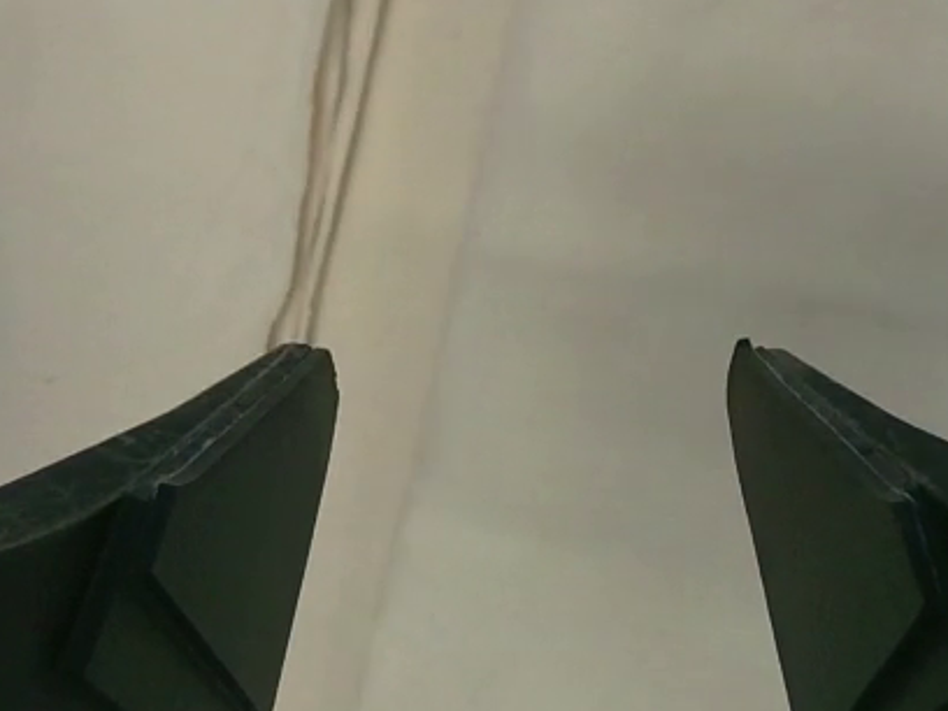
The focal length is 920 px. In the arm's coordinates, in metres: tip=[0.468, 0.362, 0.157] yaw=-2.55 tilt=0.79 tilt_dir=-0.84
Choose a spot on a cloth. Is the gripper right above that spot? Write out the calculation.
Cloth: pixel (921, 149)
Where the gripper would land: (587, 256)
Offset right in the image ≈ 0.103 m
Offset up in the image ≈ 0.035 m
Image right, in the arm's axes = (cos(yaw), sin(yaw)) = (cos(-2.55), sin(-2.55)) = (-0.830, -0.558)
Image up, in the arm's axes = (-sin(yaw), cos(yaw)) = (0.558, -0.830)
Move = offset right × image right + offset up × image up = 0.103 × (-0.830, -0.558) + 0.035 × (0.558, -0.830) = (-0.066, -0.087) m
New position = tip + move = (0.468, 0.362) + (-0.066, -0.087) = (0.402, 0.275) m
Length of the move = √((-0.066)² + (-0.087)²) = 0.109 m
Lined up (within 0.02 m)? 0.109 ≥ 0.02, so no
